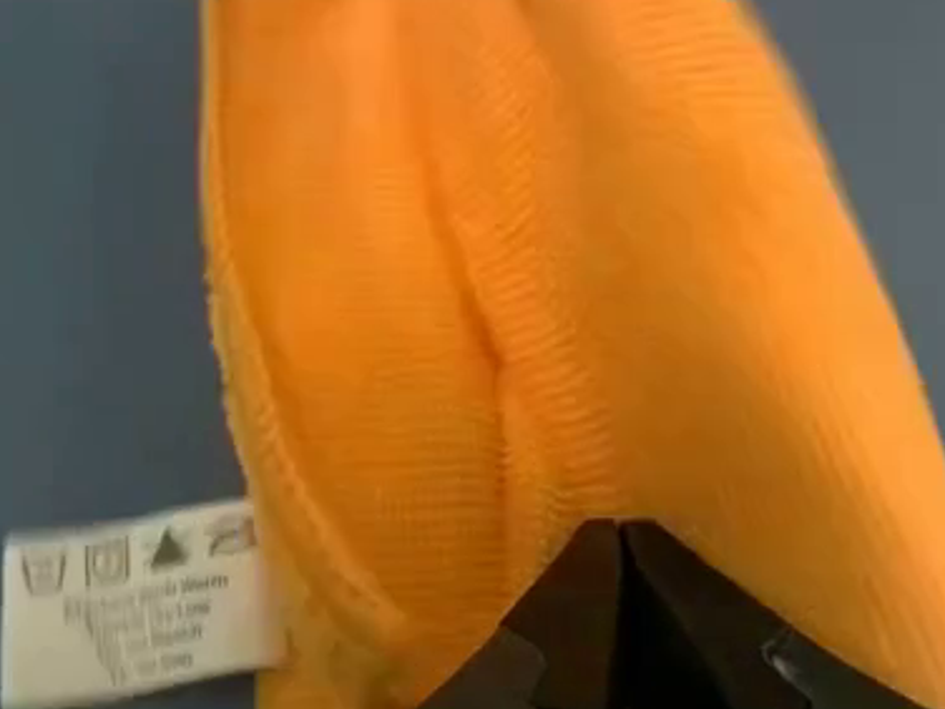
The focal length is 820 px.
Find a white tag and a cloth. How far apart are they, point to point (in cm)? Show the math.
White tag: at (142, 614), depth: about 10.0 cm
Cloth: at (554, 325), depth: about 11.2 cm
Gap in the image plane: about 6.3 cm
Depth gap = 11.2 - 10.0 = 1.2 cm
Distance = sqrt(gap in the image plane^2 + depth gap^2) = sqrt(6.3^2 + 1.2^2) = 6.4 cm
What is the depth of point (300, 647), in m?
0.103
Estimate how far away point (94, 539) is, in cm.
10.3
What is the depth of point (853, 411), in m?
0.093
